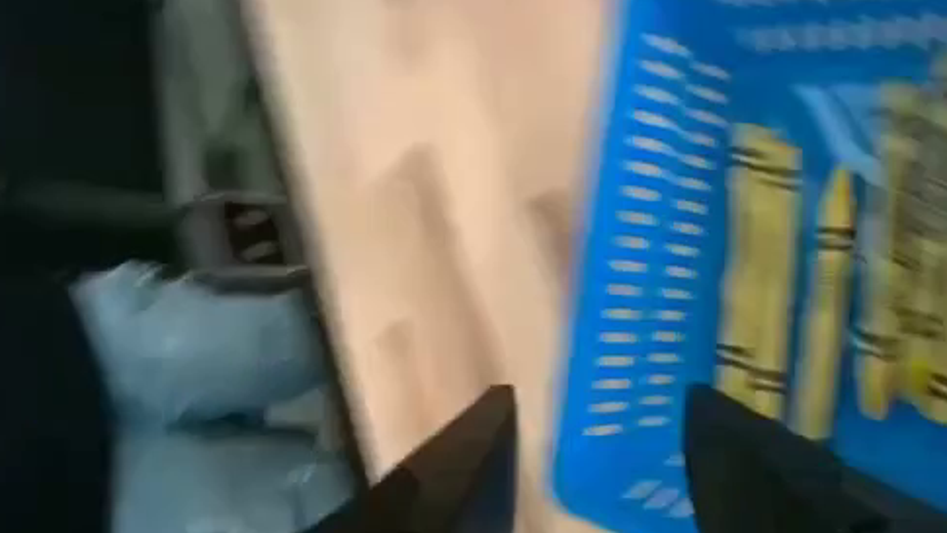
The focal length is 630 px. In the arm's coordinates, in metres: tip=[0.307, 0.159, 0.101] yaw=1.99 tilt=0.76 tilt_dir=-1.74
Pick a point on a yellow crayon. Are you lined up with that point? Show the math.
Yellow crayon: pixel (877, 334)
Going straight down, the gripper lands at: (799, 372)
Offset right in the image ≈ 0.021 m
Offset up in the image ≈ 0.011 m
Image right, in the arm's axes = (cos(yaw), sin(yaw)) = (cos(1.99), sin(1.99)) = (-0.407, 0.913)
Image up, in the arm's axes = (-sin(yaw), cos(yaw)) = (-0.913, -0.407)
Move = offset right · image right + offset up · image up = 0.021 · (-0.407, 0.913) + 0.011 · (-0.913, -0.407) = (-0.019, 0.015) m
Target = tip + move = (0.307, 0.159) + (-0.019, 0.015) = (0.288, 0.174) m
Length of the move = √((-0.019)² + 0.015²) = 0.024 m
Lined up (within 0.02 m)? 0.024 ≥ 0.02, so no
